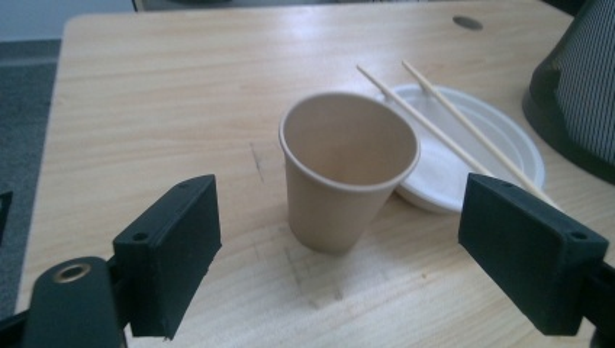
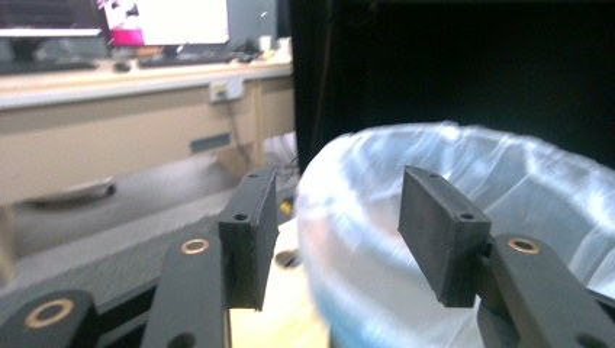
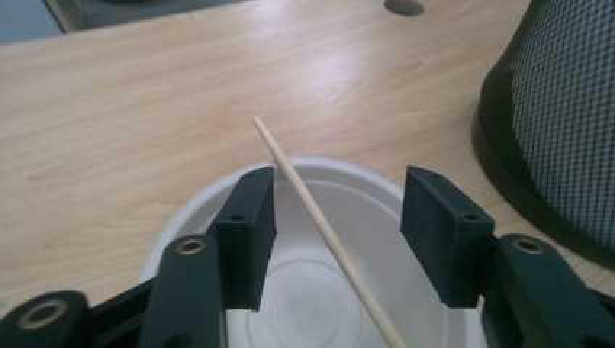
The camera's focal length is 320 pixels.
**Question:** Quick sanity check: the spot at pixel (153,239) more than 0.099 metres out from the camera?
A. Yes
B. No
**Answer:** A

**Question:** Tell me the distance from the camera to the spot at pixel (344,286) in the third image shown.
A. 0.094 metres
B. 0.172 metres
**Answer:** B

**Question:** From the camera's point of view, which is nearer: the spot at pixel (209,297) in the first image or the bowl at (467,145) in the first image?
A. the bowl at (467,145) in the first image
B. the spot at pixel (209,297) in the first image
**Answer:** B

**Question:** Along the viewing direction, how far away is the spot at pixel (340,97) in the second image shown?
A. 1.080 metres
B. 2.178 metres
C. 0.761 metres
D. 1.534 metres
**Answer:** D

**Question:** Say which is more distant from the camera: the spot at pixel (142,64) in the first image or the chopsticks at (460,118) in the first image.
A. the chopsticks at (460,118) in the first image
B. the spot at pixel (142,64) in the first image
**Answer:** B

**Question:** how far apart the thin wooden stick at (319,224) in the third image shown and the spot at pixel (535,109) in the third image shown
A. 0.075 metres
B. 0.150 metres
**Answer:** B

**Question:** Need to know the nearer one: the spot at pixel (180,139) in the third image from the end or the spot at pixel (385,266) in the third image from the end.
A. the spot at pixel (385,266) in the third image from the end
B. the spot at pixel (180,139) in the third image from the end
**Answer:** A

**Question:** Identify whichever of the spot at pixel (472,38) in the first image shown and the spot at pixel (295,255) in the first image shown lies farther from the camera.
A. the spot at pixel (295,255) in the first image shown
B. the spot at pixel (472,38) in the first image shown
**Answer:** B

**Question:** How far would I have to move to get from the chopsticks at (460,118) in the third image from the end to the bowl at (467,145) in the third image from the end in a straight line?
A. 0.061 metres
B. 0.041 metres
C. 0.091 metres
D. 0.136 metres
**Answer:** B

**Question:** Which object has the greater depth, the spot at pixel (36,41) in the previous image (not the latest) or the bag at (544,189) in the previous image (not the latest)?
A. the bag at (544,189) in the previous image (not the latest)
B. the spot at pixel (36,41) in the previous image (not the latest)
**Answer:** B

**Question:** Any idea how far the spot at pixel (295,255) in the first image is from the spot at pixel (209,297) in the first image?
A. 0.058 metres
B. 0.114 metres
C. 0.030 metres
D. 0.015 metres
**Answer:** A

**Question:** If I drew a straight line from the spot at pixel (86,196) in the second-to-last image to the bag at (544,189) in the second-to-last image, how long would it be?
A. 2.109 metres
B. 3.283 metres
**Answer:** A

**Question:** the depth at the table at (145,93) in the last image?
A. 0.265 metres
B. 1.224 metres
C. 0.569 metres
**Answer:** A

